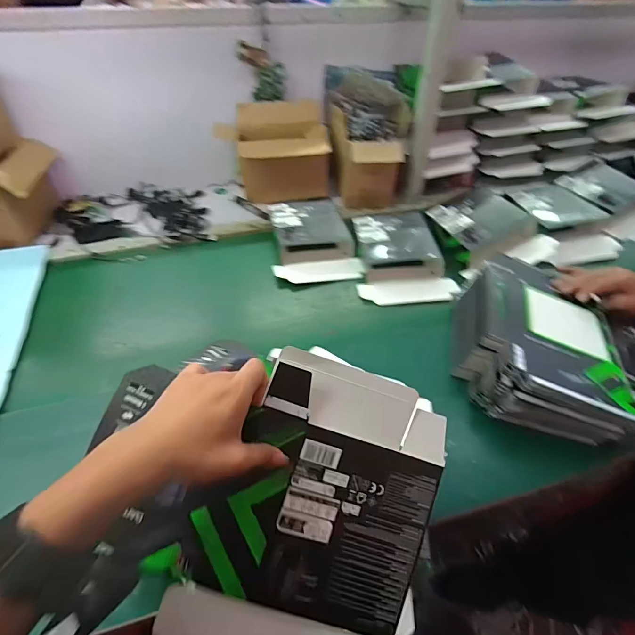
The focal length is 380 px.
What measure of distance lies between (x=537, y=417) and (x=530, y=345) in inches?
3.97

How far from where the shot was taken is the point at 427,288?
76.2 centimetres

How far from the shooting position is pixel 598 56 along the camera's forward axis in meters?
1.450

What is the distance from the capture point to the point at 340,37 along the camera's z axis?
0.983 metres

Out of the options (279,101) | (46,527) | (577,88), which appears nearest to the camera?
(46,527)

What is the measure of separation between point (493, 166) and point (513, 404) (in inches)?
32.81

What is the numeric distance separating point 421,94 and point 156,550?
96.2 cm

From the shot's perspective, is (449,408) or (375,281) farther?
(375,281)

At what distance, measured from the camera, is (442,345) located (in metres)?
0.650

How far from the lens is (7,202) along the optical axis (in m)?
0.801

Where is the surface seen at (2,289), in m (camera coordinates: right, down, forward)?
(-0.620, -0.054, 0.739)

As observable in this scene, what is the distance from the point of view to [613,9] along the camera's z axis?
4.400ft

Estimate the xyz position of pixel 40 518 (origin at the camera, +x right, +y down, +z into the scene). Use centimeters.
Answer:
(-19.7, 14.3, 26.7)

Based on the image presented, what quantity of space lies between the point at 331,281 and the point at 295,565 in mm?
532

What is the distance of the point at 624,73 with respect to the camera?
4.573 ft

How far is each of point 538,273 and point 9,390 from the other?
924 millimetres

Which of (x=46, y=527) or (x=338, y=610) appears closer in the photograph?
(x=46, y=527)

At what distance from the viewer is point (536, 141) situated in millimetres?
1074

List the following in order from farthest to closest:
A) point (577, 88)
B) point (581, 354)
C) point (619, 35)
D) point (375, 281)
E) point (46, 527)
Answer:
1. point (619, 35)
2. point (577, 88)
3. point (375, 281)
4. point (581, 354)
5. point (46, 527)

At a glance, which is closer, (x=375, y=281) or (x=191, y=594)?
(x=191, y=594)

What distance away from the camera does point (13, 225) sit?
0.846 m

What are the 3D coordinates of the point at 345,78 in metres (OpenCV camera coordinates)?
(0.074, -0.622, 0.976)

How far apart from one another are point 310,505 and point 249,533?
64 millimetres
